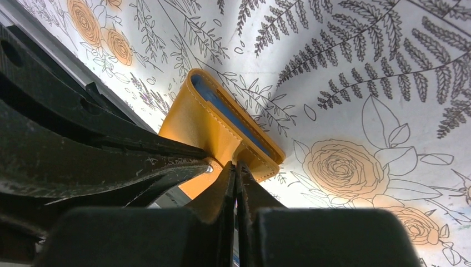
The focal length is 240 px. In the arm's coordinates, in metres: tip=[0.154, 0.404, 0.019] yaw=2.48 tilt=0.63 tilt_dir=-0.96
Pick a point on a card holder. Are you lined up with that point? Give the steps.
Card holder: at (208, 122)
Where the gripper would land if lowered straight down: (249, 151)
Offset right in the picture ≈ -0.020 m
Offset up in the picture ≈ 0.025 m
Picture right, in the arm's axes = (cos(yaw), sin(yaw)) = (cos(2.48), sin(2.48)) = (-0.789, 0.614)
Picture up, in the arm's axes = (-sin(yaw), cos(yaw)) = (-0.614, -0.789)
Move = offset right × picture right + offset up × picture up = -0.020 × (-0.789, 0.614) + 0.025 × (-0.614, -0.789) = (0.000, -0.032) m
New position = tip + move = (0.154, 0.404) + (0.000, -0.032) = (0.154, 0.372) m
Length of the move = √(0.000² + (-0.032)²) = 0.032 m
Lined up (within 0.02 m)? 0.032 ≥ 0.02, so no
